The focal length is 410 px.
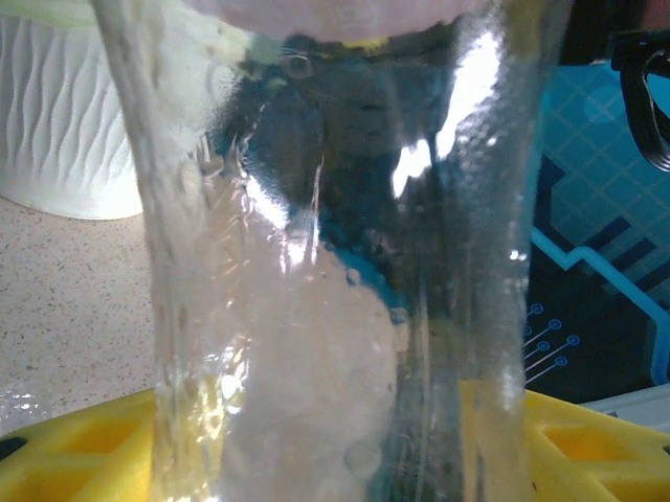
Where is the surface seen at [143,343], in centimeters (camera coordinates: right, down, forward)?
(-17.5, 8.5, 37.1)

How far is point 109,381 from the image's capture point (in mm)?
330

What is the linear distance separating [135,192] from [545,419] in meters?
0.45

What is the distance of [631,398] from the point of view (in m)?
0.53

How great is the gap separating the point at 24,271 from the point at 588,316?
0.65 m

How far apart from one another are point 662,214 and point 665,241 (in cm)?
3.3

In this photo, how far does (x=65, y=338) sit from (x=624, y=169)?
58.5cm

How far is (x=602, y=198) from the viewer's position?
47.9 cm

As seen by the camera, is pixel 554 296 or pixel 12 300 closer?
pixel 12 300

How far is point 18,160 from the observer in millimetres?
356

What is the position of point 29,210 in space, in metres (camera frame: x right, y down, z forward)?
(-0.298, -0.039, 0.394)

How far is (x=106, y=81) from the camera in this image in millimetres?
315

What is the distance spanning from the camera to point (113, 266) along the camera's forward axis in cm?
40.4

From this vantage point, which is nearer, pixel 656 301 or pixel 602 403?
pixel 656 301

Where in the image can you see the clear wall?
(314, 261)

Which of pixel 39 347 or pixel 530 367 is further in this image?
pixel 530 367

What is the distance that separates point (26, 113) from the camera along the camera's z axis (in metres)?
0.33

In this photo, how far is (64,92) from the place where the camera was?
0.31 m
